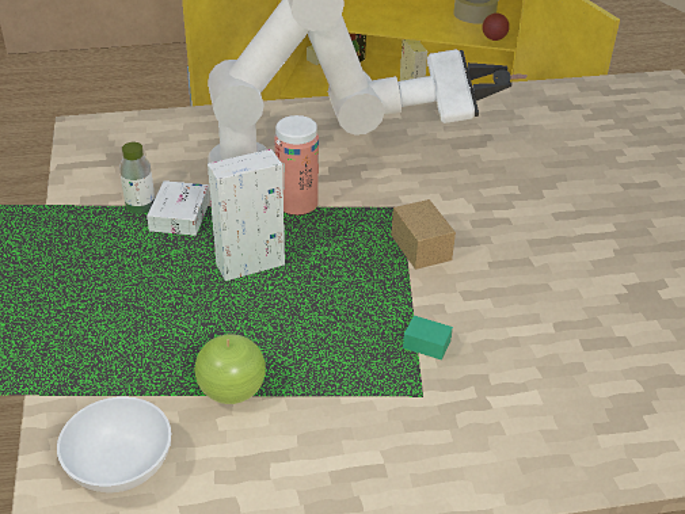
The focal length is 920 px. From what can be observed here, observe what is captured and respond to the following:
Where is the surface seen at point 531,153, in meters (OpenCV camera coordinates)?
(0.316, -0.173, 1.546)

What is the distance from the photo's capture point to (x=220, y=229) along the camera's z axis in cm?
122.5

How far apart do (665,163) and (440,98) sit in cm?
40.1

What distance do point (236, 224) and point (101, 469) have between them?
0.370 meters

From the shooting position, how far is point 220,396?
1.070 m

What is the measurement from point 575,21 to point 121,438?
149.2 centimetres

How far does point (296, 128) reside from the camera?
1322mm

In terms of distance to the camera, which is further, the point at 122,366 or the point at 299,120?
the point at 299,120

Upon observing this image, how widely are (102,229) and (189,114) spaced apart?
34.5 cm

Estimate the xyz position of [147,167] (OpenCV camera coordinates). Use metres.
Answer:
(-0.291, -0.133, 1.357)

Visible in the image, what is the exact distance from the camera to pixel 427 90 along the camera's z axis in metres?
1.460

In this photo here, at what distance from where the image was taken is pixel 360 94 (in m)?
1.427

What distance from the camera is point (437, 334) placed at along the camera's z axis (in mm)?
1172

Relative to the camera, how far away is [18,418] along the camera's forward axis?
6.314ft

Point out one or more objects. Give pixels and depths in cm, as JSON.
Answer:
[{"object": "bottle", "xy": [136, 179], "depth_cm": 135.3}, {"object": "box", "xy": [422, 233], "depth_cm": 128.5}, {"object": "bowl", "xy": [114, 444], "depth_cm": 105.2}]

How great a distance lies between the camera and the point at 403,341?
3.869 feet
